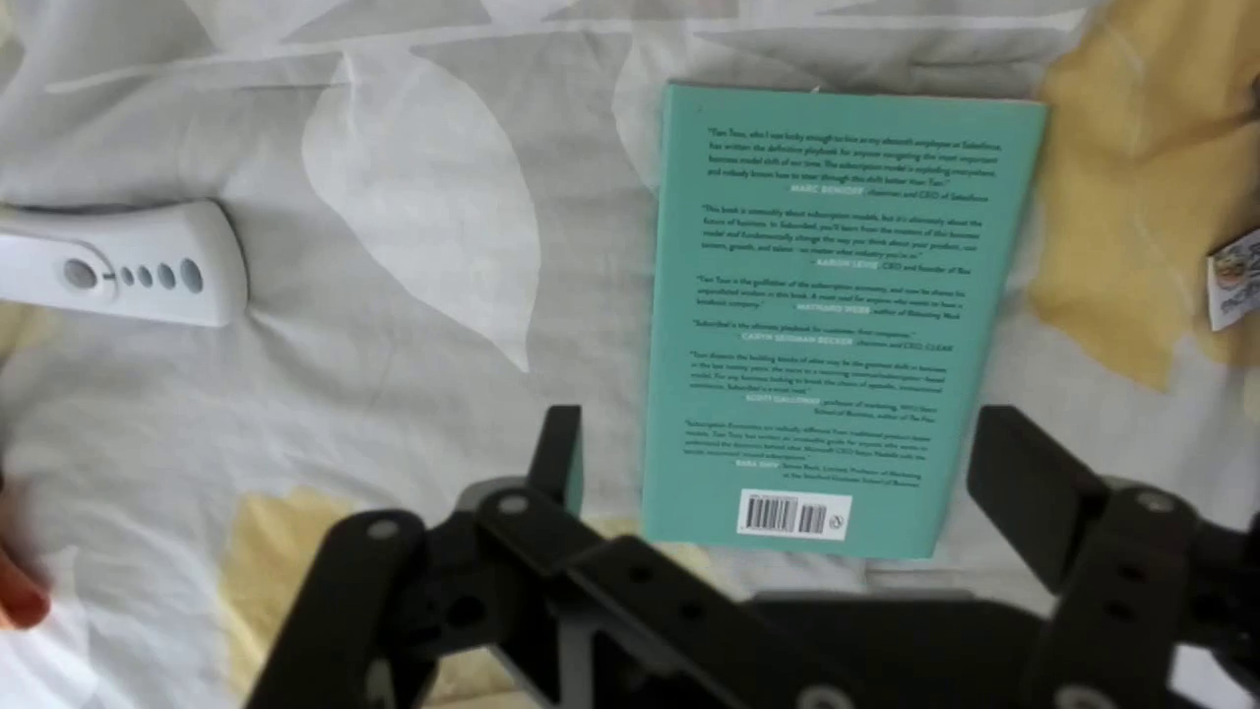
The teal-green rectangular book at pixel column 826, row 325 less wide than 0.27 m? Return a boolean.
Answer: true
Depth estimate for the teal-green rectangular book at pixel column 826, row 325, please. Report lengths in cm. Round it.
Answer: 35 cm
